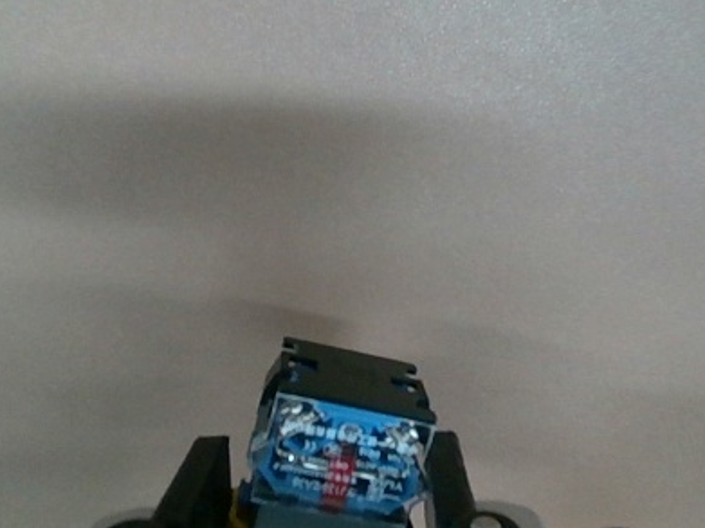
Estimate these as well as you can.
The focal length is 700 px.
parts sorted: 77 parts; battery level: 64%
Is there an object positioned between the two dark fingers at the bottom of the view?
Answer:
Yes, an object is positioned between the two dark fingers.
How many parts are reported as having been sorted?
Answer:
A total of 77 parts have been sorted.
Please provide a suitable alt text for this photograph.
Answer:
A small device with a black top and a blue printed face sits between two dark gripper fingers above a plain pale surface.
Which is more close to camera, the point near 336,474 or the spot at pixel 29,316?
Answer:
point near 336,474
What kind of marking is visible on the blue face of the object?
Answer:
Pale printed lettering
